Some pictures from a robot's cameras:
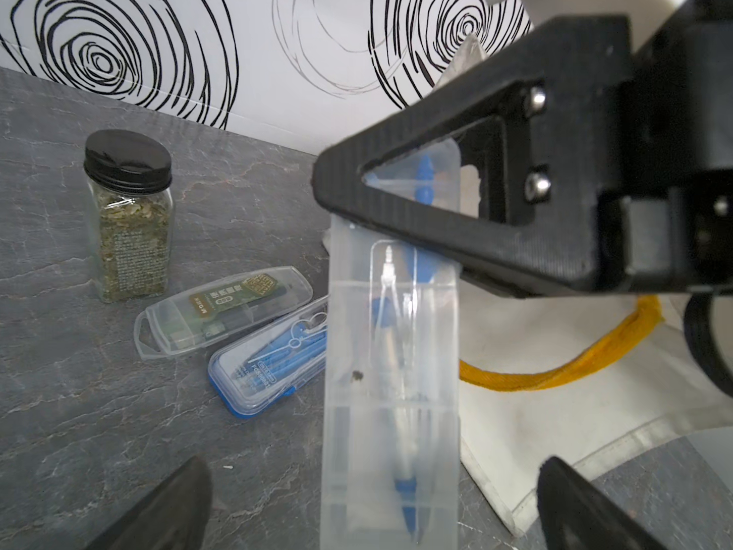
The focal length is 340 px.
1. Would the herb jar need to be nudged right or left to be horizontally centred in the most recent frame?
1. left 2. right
2.
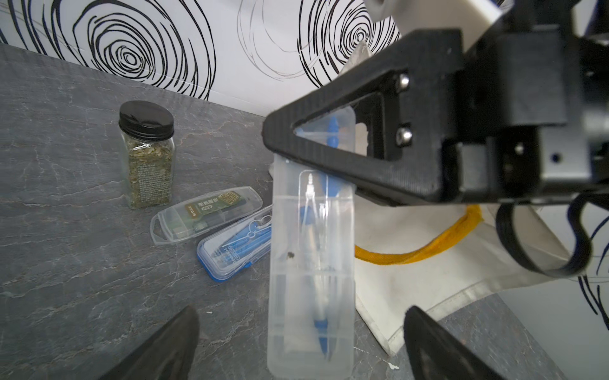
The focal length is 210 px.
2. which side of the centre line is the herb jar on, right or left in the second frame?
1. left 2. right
1.
